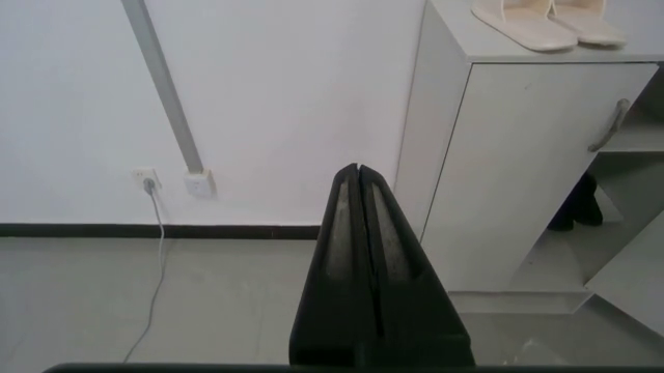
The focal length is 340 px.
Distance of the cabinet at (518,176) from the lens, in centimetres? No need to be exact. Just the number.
62
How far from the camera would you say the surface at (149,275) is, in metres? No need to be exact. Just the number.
1.09
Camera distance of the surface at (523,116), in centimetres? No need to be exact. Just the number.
53
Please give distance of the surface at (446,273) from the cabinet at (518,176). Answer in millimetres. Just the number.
326
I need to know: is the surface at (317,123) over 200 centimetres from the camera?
no
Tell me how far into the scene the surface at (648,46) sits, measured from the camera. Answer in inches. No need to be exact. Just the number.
19
